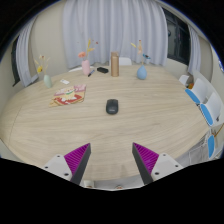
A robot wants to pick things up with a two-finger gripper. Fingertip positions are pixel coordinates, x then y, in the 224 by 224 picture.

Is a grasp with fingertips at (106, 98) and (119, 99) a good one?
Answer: No

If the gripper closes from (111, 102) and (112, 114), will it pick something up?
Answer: No

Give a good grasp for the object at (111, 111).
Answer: [[104, 107], [120, 107]]

